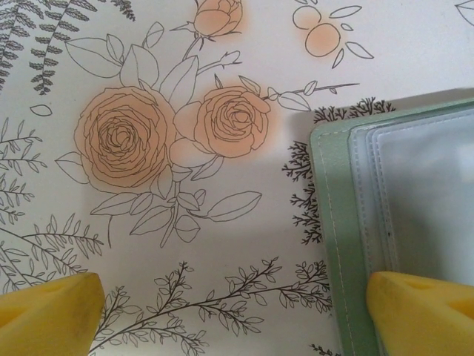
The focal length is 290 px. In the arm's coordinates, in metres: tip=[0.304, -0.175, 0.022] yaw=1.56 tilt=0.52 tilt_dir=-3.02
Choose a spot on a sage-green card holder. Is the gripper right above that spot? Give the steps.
Sage-green card holder: at (394, 172)
Spot straight below the gripper: (246, 276)
Offset right in the picture ≈ 0.048 m
Offset up in the picture ≈ 0.036 m
Picture right, in the arm's axes = (cos(yaw), sin(yaw)) = (cos(1.56), sin(1.56)) = (0.011, 1.000)
Picture up, in the arm's axes = (-sin(yaw), cos(yaw)) = (-1.000, 0.011)
Move = offset right · picture right + offset up · picture up = 0.048 · (0.011, 1.000) + 0.036 · (-1.000, 0.011) = (-0.035, 0.048) m
New position = tip + move = (0.304, -0.175) + (-0.035, 0.048) = (0.269, -0.127) m
Distance to move = √((-0.035)² + 0.048²) = 0.059 m
Lined up (within 0.02 m)? 0.059 ≥ 0.02, so no
